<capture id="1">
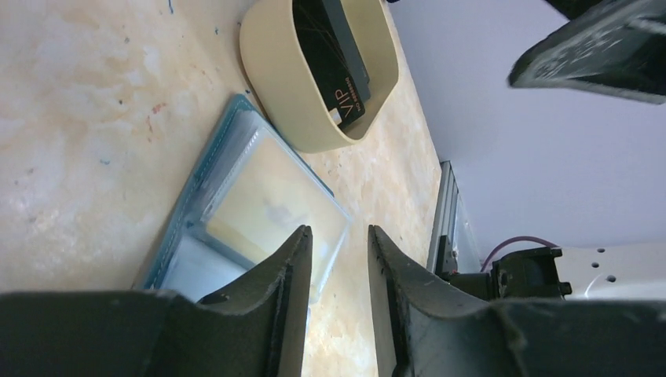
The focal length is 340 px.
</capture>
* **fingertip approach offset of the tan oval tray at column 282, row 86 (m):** 0.083
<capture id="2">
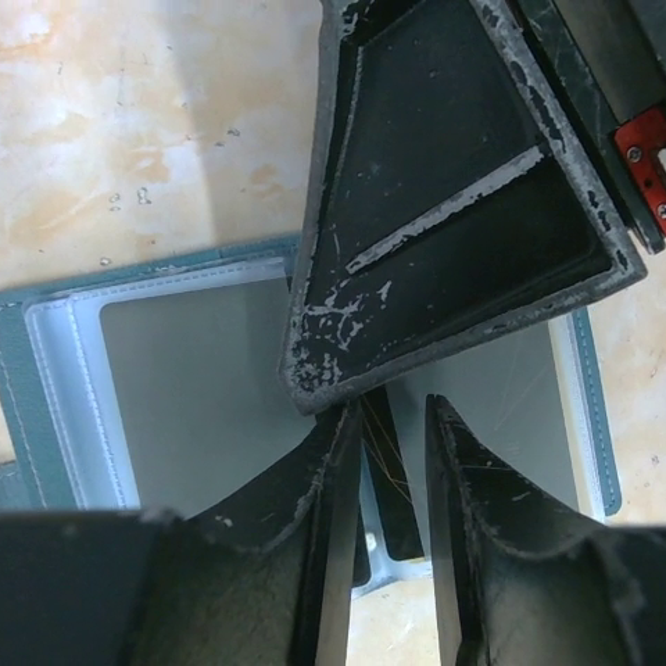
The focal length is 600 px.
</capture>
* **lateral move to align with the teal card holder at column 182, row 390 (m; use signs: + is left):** 0.051
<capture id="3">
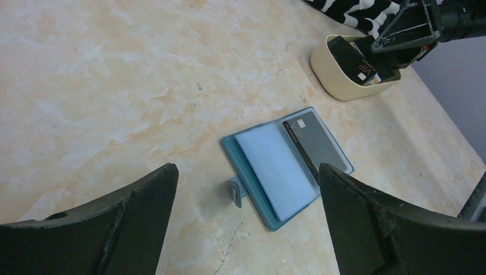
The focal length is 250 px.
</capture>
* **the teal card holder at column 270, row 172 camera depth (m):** 0.252
